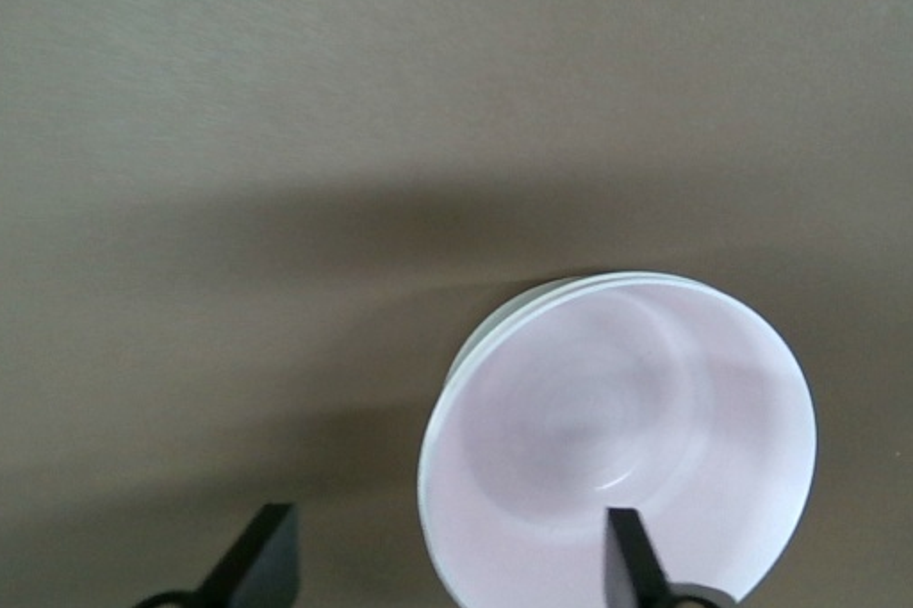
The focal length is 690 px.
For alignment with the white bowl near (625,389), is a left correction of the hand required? no
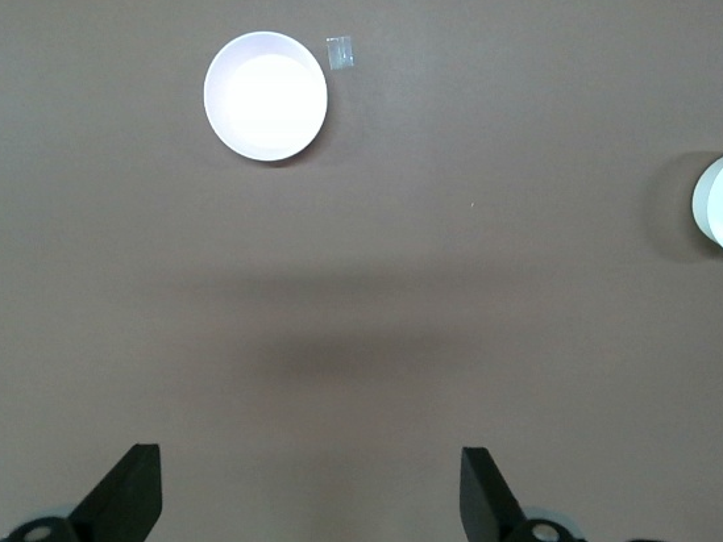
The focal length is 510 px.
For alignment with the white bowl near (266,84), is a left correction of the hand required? yes
